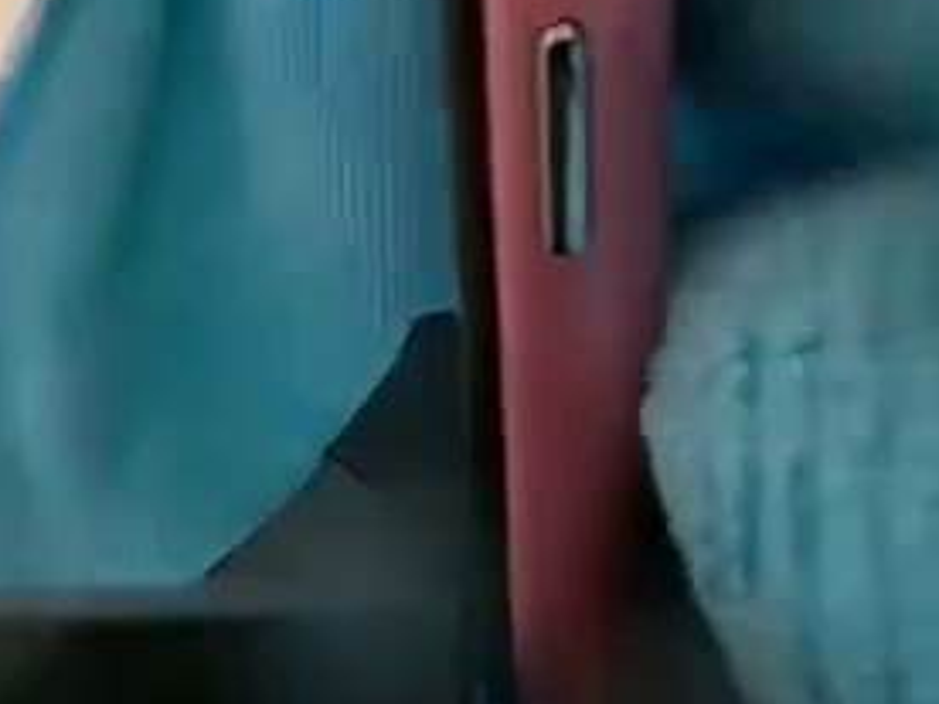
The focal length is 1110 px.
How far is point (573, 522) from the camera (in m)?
0.069
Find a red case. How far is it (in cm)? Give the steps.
Location: (522, 76)
Opposite edges: (484, 176), (668, 176)
Apparent size = 668 - 484 = 184 px
Actual size: about 1.1 cm
Depth = focal length * actual size / apparent size = 1110 * 1.1 / 184 = 6.6 cm
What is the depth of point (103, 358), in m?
0.124
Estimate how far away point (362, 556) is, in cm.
6.2
